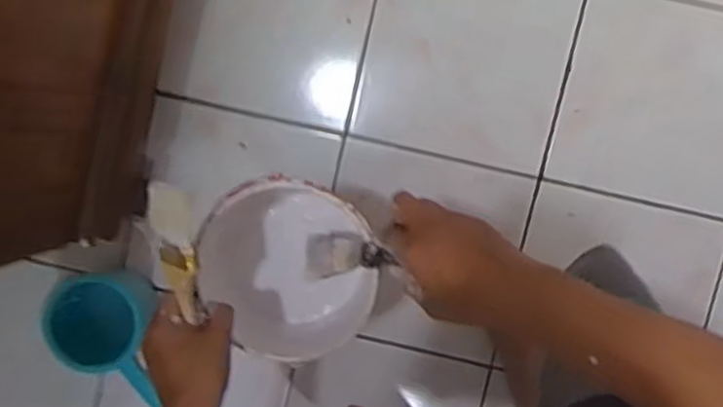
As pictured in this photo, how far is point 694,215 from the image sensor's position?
1.121 meters

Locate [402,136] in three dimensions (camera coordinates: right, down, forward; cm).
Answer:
(6.6, -10.6, 115.1)

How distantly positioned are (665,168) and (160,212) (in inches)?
31.28

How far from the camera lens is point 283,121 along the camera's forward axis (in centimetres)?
113.5

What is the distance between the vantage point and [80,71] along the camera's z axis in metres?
0.806

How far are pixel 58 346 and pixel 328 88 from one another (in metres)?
0.590

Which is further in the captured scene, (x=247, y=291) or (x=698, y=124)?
(x=698, y=124)

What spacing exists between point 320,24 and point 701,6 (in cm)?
57.2

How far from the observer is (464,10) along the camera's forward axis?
110.6 centimetres

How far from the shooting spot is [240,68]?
44.49 inches

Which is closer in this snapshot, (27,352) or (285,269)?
(285,269)

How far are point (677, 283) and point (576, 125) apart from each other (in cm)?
29.9

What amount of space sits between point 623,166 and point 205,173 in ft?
2.152

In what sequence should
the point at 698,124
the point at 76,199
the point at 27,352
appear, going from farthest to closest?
the point at 27,352, the point at 698,124, the point at 76,199

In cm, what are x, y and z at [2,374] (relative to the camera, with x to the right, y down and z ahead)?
(-72.6, 34.6, 146.0)

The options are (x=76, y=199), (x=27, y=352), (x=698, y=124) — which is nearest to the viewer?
(x=76, y=199)

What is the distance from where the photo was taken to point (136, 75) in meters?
0.916

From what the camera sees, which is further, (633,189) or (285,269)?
(633,189)

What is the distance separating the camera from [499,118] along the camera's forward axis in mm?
1128

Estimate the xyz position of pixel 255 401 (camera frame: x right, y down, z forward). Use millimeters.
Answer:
(-173, 324, 1181)

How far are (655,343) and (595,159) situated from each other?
687 mm

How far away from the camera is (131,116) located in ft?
3.093

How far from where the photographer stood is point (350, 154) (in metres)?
1.148
